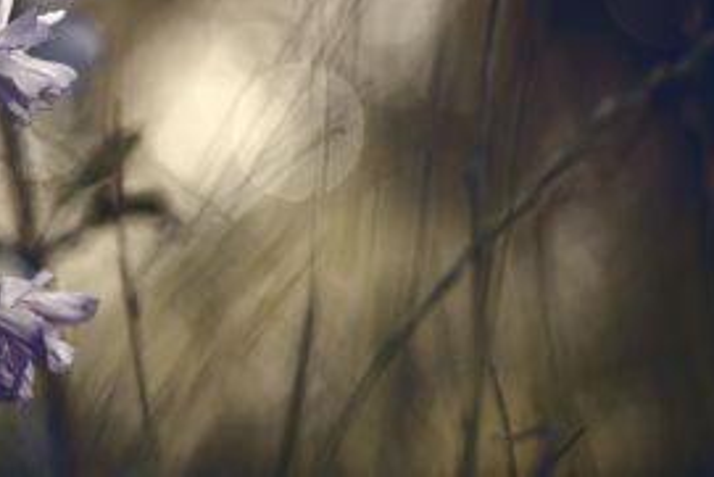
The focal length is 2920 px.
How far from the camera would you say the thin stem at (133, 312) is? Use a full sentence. The thin stem at (133, 312) lies at roughly 46.4 centimetres from the camera.
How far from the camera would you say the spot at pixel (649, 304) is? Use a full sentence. The spot at pixel (649, 304) lies at roughly 62.5 centimetres from the camera.
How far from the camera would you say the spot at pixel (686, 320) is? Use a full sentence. The spot at pixel (686, 320) lies at roughly 59.9 centimetres from the camera.
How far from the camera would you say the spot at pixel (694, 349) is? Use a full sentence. The spot at pixel (694, 349) lies at roughly 58.4 centimetres from the camera.
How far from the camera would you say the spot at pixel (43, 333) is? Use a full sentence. The spot at pixel (43, 333) lies at roughly 40.5 centimetres from the camera.
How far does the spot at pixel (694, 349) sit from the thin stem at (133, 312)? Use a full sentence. The distance of the thin stem at (133, 312) from the spot at pixel (694, 349) is about 16.6 centimetres.
